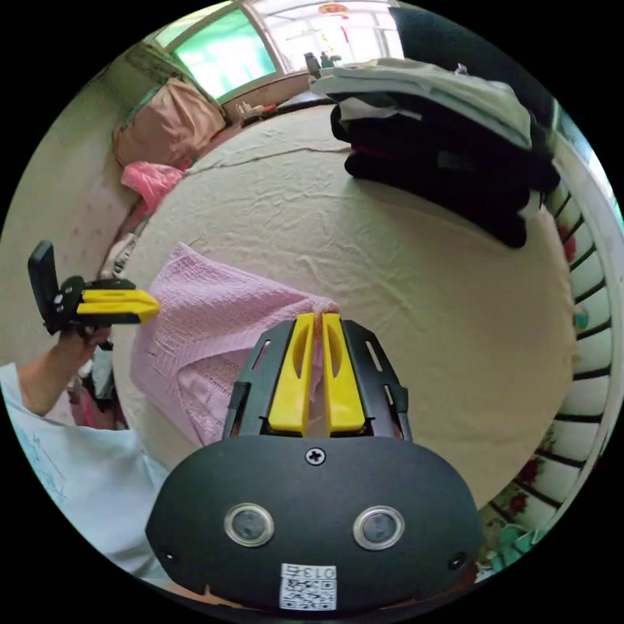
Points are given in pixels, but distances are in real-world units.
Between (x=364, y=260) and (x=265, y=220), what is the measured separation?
0.569 feet

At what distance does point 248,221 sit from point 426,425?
36.9 centimetres

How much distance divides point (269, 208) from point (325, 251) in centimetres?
14.1

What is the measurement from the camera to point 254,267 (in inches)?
9.42

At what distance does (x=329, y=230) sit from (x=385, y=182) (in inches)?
4.94

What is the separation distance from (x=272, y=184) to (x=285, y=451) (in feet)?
1.255

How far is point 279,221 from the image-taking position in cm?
25.3

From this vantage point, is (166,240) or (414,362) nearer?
(414,362)

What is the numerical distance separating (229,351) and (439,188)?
0.342 meters

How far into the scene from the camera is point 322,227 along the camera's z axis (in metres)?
0.229

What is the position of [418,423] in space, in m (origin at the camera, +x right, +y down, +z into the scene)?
(0.102, 0.103, 0.143)

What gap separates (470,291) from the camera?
0.161 m

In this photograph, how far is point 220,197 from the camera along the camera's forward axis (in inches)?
12.89

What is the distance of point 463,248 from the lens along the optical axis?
17.4 centimetres

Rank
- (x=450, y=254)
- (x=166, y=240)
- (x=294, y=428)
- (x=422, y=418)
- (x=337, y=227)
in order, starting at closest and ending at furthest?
(x=294, y=428)
(x=422, y=418)
(x=450, y=254)
(x=337, y=227)
(x=166, y=240)

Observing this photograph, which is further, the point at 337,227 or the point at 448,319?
the point at 337,227

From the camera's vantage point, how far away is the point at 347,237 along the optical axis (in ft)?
0.709

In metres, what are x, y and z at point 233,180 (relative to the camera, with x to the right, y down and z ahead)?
(-0.192, -0.324, 0.337)

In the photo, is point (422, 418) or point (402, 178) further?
point (402, 178)

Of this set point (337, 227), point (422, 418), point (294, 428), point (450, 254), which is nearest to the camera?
point (294, 428)

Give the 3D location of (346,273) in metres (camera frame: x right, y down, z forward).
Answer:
(0.037, -0.050, 0.204)

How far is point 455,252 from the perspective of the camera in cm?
17.6

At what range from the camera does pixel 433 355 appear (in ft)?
0.518
